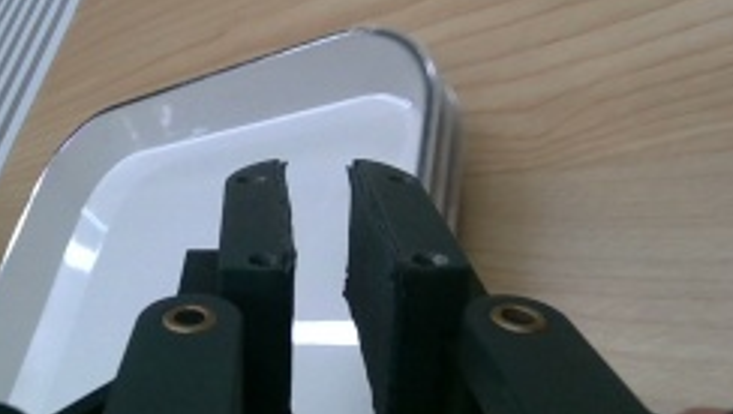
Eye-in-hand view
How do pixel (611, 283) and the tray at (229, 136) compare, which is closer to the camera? Going with pixel (611, 283).
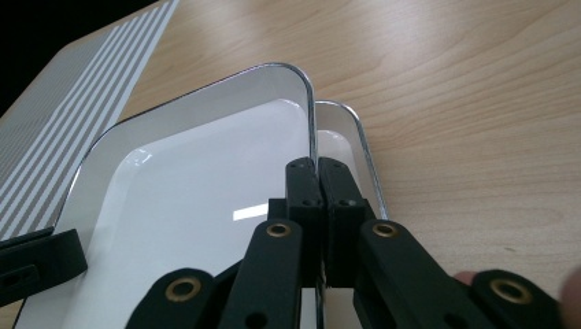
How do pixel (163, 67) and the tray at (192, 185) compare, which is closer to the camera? Going with the tray at (192, 185).
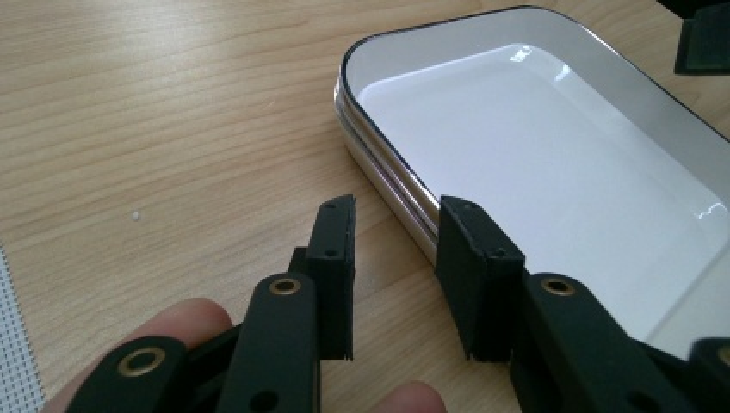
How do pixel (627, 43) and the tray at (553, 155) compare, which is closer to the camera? Going with the tray at (553, 155).
